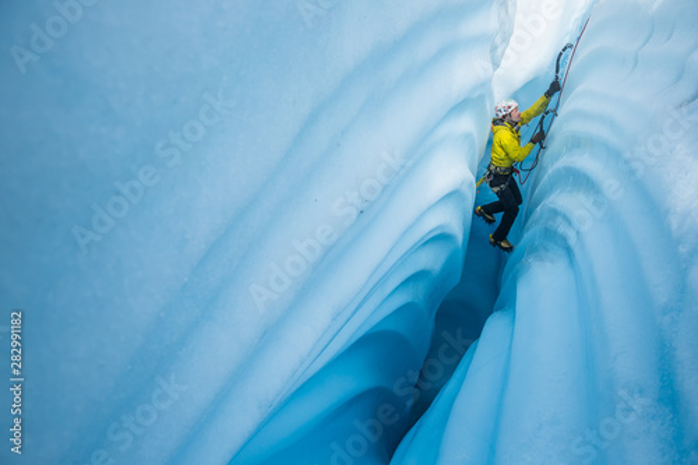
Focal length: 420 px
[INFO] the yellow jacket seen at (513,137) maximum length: 3 ft
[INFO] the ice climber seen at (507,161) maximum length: 6 ft
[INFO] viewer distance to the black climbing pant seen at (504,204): 16 ft
